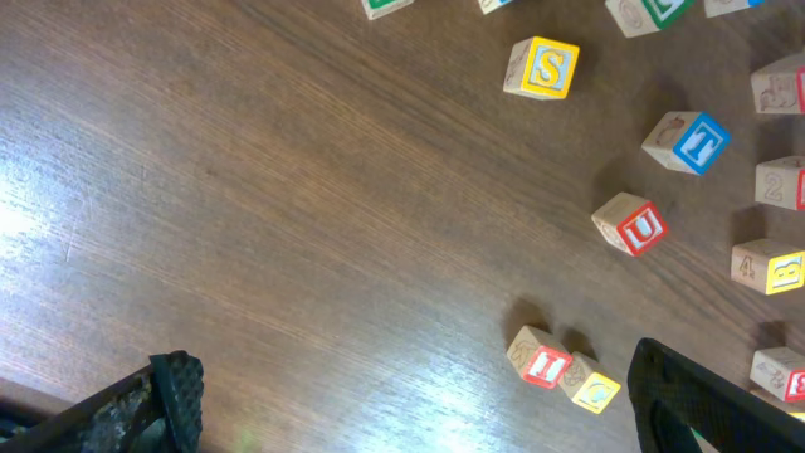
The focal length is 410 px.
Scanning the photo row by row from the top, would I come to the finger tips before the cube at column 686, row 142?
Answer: No.
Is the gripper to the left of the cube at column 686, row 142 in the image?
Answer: Yes.
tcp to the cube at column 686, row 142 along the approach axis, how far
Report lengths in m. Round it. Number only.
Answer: 0.19
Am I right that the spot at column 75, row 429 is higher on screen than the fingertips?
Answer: No.
